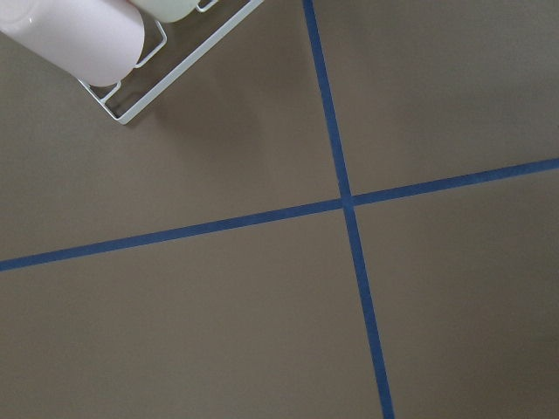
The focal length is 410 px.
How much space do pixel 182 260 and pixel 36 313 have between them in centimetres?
15.7

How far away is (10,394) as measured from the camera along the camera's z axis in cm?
39.6

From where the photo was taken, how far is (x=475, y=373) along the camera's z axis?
361 mm

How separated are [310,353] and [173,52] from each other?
326mm

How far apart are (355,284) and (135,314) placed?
213 mm

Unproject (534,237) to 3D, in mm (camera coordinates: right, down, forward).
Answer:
(231, 24, 368)

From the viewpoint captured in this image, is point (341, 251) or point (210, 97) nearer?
point (341, 251)

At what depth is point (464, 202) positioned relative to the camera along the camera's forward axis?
37.6 centimetres

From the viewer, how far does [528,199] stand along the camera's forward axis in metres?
0.37

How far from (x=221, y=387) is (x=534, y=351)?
0.933 feet

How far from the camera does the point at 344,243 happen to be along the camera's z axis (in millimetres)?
383

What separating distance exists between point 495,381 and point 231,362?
9.35 inches

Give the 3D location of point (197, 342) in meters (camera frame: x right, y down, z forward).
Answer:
(-0.078, 0.124, 0.385)

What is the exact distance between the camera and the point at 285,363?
377 mm

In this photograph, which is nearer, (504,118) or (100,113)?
(504,118)

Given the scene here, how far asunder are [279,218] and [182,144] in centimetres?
12.3

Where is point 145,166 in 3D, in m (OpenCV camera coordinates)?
(-0.135, -0.046, 0.407)

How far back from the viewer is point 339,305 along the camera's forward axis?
0.38 meters

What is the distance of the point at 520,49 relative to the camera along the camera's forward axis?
38.6 centimetres

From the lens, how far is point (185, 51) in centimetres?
41.3

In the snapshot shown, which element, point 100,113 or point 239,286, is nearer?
point 239,286
